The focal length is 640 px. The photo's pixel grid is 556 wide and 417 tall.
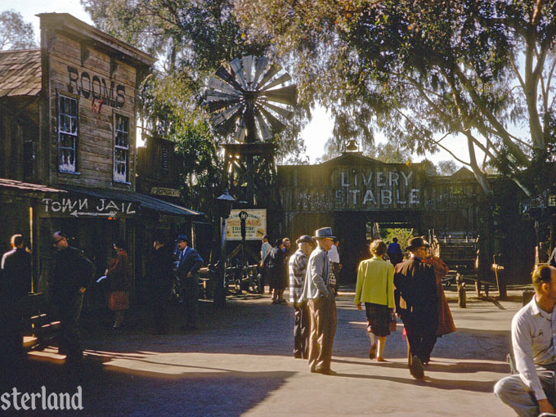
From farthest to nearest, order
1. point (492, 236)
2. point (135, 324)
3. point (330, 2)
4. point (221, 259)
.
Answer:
1. point (492, 236)
2. point (330, 2)
3. point (221, 259)
4. point (135, 324)

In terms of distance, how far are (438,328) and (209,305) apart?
9.63 metres

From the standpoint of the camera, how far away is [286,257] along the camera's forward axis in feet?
62.9

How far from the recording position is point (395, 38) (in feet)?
69.6

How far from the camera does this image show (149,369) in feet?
28.4

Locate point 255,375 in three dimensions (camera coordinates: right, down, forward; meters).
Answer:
(-0.29, 2.16, 8.23)

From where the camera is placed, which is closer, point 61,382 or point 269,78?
point 61,382

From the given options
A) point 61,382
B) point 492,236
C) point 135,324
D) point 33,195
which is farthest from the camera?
point 492,236

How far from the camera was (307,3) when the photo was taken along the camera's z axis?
71.1 feet

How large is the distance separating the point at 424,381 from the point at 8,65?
14696 mm

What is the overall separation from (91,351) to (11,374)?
2038mm

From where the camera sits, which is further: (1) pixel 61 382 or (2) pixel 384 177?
(2) pixel 384 177

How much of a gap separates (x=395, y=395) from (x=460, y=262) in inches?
671

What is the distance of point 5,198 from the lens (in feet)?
34.3

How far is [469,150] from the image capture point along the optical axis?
24123 millimetres

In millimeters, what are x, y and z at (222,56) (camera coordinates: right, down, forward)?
(-2776, -7671, 32058)

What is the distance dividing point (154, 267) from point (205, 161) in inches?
712

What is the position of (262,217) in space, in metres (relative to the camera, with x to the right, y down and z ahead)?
(-0.67, 0.39, 26.69)

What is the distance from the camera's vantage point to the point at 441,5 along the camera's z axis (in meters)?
20.0

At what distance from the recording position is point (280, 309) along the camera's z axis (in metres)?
16.8

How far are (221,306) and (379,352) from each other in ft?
27.8

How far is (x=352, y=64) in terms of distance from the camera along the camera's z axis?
74.4 ft

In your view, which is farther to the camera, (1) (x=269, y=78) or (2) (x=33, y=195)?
(1) (x=269, y=78)
